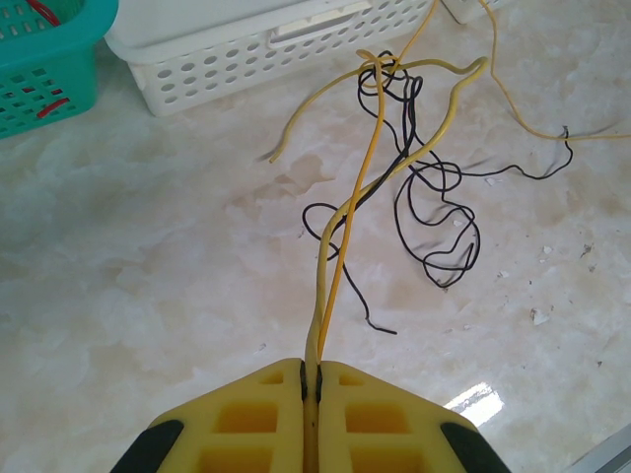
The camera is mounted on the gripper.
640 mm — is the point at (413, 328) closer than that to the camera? yes
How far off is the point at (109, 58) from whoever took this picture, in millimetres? 286 mm
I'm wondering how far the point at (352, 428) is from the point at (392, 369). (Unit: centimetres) 21.4 cm
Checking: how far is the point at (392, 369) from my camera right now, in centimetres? 27.2 cm
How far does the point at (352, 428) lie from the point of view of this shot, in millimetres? 72 mm
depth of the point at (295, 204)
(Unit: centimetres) 28.7 cm
